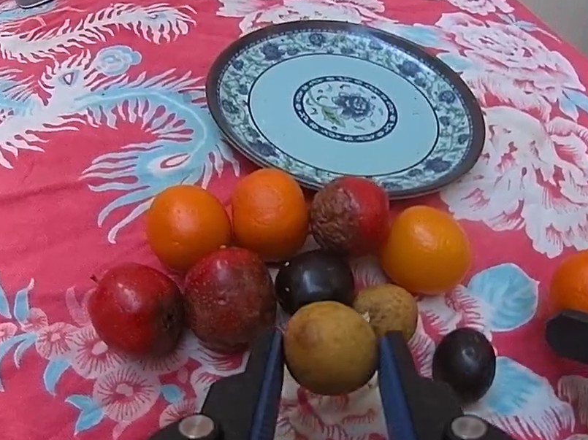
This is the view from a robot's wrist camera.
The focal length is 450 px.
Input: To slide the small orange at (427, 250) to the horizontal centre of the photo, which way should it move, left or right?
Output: Left.
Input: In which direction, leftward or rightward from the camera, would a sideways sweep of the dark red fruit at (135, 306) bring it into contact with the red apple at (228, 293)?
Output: Rightward.
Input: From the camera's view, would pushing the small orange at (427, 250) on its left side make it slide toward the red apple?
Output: No.
